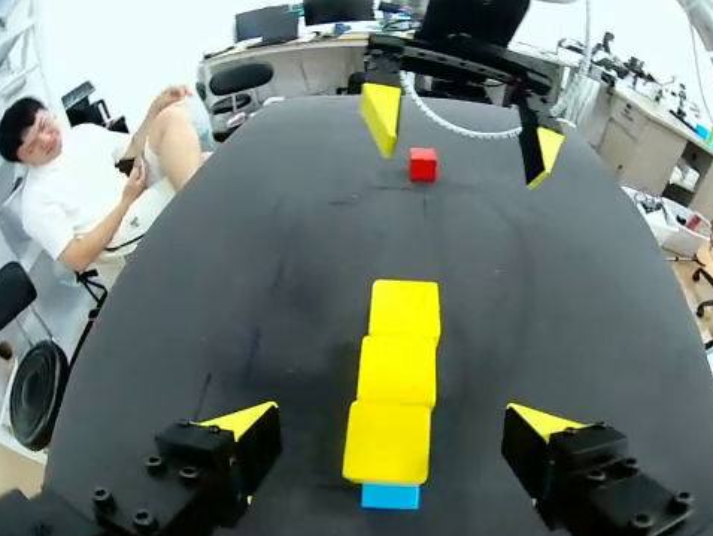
[request] Estimate the distance from the camera to point <245, 391>. In millimeters, please. Leave out the unit.
[reply] 207
[request] Of the two, point <542, 314> and point <312, 493>, which is closest to the camera?
[reply] point <312, 493>
[request] Along the viewing direction, how far away is point <248, 523> (millimeters)? Leave out the unit.
[reply] 143
[request] How far from the camera would you say point <585, 336> is (millimeters)? Leave out the unit.
[reply] 211
